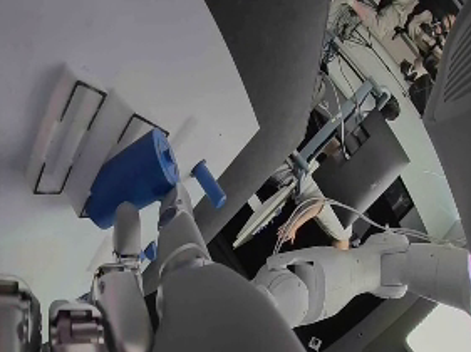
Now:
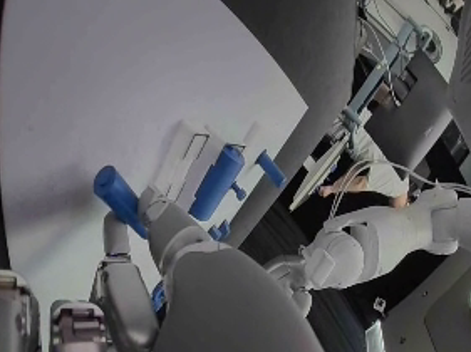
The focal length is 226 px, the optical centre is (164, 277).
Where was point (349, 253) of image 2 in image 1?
[293, 293]
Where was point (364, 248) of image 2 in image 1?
[309, 288]
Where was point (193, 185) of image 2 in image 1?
[86, 171]
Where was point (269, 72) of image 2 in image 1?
[212, 49]
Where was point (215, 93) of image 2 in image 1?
[125, 40]
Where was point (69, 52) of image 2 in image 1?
out of view
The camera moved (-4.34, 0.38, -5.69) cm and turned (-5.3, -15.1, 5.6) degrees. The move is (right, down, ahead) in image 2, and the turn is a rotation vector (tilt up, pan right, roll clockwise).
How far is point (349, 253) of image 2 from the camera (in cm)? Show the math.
Same point in image 1: (293, 293)
Lens distortion: too large to triangulate
Depth by eye ≈ 32.4 cm
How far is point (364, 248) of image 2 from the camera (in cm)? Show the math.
Same point in image 1: (309, 288)
Lens distortion: too large to triangulate
Depth by eye ≈ 33.0 cm
